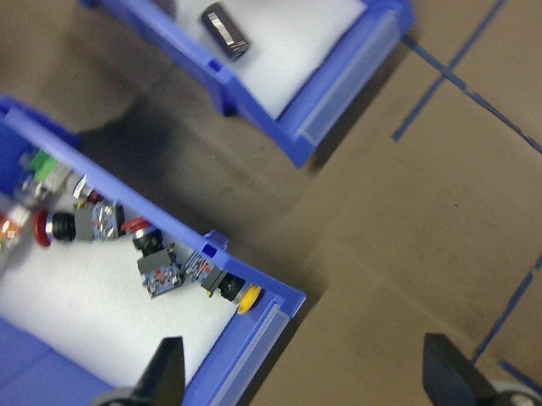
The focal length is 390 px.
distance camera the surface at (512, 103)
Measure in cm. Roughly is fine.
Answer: Roughly 45 centimeters
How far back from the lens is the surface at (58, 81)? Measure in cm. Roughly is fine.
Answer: Roughly 43 centimeters
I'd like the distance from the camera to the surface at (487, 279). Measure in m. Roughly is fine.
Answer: Roughly 0.45 meters
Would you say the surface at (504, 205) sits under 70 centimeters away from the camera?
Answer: Yes
